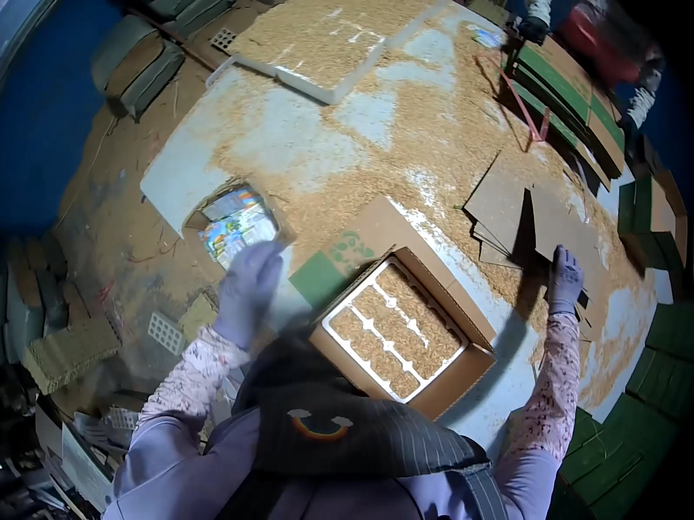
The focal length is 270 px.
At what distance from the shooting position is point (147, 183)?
610 mm

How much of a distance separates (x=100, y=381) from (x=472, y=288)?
7.825ft

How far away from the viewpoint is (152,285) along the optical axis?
1443mm

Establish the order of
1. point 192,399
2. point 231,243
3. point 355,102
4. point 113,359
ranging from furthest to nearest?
point 113,359, point 355,102, point 231,243, point 192,399

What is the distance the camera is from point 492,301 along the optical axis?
0.559 metres

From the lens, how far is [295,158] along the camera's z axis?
0.580m

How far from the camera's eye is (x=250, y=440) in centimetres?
18.7

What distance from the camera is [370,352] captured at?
477 millimetres

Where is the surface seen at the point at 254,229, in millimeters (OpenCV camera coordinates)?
(-186, -62, 511)

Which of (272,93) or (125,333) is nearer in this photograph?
(272,93)

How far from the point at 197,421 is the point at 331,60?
0.758 metres

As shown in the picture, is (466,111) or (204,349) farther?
(466,111)

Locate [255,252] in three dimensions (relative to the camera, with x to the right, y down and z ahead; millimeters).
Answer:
(-124, -10, 348)

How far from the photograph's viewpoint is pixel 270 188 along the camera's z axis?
570mm

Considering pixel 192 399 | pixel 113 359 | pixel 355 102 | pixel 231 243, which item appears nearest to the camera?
pixel 192 399

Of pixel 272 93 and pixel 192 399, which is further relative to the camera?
pixel 272 93

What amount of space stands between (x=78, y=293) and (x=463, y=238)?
286.8 cm

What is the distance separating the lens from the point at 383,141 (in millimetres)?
573

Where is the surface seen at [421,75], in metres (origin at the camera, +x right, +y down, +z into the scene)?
(0.218, -0.484, 0.565)

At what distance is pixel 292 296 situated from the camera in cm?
58.8

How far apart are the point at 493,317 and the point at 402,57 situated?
0.706 meters

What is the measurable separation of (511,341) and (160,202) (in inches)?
40.01

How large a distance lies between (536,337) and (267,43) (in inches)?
41.41
